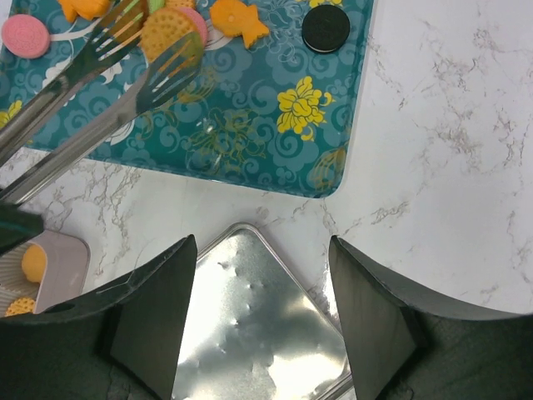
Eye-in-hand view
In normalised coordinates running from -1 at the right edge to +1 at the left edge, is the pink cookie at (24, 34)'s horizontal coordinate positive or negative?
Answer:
positive
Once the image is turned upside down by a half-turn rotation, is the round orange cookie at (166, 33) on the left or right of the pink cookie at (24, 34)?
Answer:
left
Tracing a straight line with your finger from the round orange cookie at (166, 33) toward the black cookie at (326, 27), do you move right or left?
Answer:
right
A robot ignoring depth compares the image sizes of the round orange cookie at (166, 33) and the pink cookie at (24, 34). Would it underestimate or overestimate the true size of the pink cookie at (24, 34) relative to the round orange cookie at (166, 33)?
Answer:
underestimate
